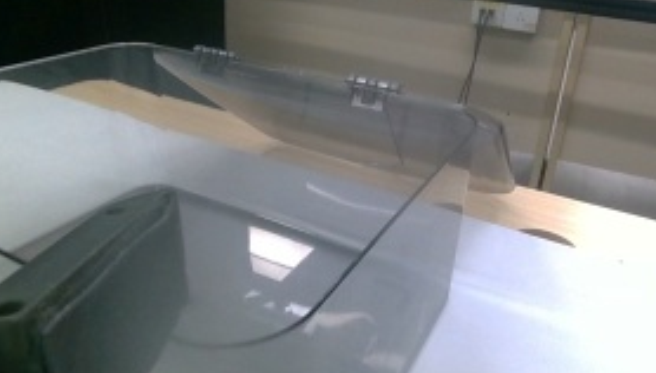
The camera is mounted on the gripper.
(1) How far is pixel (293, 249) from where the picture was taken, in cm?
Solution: Its depth is about 30.3 cm.
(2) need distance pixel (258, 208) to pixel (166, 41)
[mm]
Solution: Estimated: 1225 mm.
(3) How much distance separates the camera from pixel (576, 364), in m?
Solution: The camera is 0.223 m from pixel (576, 364).
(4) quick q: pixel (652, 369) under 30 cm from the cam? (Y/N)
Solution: Y
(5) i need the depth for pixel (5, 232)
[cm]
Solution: About 30.1 cm.
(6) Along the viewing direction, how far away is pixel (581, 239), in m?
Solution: Close to 0.346 m.
